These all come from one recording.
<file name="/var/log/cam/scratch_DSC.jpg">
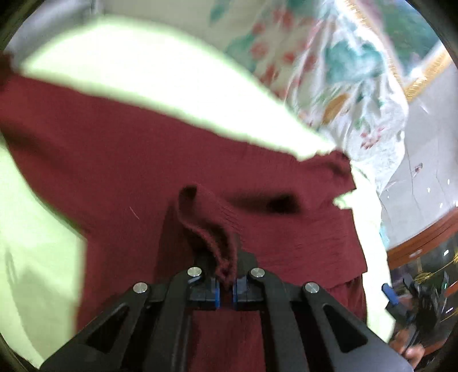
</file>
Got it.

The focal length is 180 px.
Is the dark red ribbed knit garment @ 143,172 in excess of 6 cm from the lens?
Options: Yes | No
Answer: Yes
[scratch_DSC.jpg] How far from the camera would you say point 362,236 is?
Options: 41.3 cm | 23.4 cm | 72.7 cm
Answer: 41.3 cm
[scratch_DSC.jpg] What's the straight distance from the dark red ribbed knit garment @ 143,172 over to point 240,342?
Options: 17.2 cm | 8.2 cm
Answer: 17.2 cm
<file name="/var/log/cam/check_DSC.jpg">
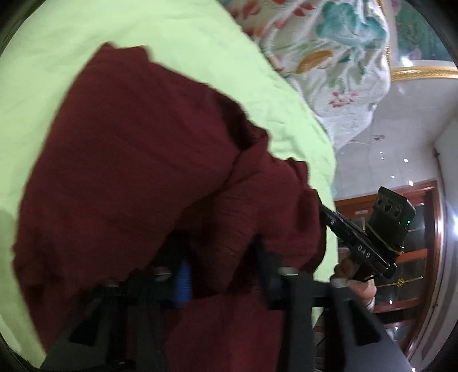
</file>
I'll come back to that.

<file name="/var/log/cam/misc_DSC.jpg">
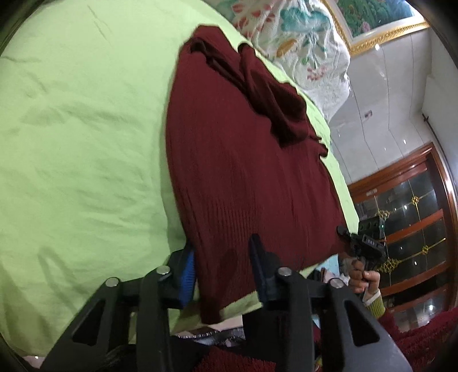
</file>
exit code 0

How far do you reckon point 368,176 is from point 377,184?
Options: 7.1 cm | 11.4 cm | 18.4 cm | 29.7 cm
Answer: 18.4 cm
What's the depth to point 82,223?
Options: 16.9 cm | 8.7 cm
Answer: 8.7 cm
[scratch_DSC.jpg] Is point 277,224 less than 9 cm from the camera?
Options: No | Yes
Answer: No
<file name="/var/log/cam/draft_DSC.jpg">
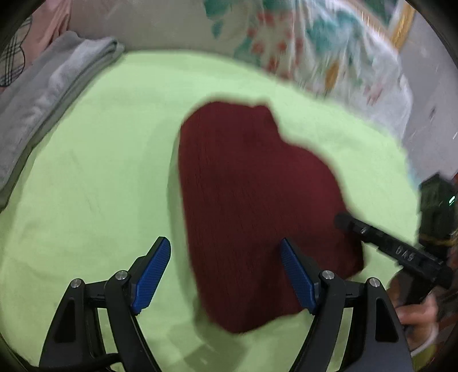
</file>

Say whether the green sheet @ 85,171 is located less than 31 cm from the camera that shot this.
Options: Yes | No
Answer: Yes
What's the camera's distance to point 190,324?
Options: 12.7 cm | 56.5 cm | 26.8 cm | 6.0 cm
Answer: 12.7 cm
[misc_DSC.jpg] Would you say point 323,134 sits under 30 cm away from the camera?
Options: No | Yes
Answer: No
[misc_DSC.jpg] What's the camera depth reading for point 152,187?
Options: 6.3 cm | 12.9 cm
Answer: 12.9 cm
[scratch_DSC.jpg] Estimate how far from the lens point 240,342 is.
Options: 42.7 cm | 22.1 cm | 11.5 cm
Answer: 11.5 cm
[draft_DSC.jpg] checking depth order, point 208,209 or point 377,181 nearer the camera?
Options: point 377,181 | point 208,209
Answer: point 208,209
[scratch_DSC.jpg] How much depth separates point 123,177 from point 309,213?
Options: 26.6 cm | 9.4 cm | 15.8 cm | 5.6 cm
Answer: 9.4 cm
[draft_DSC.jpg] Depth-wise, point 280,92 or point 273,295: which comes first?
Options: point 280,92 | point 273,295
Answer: point 273,295
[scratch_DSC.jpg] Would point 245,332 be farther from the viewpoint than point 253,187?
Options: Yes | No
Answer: No
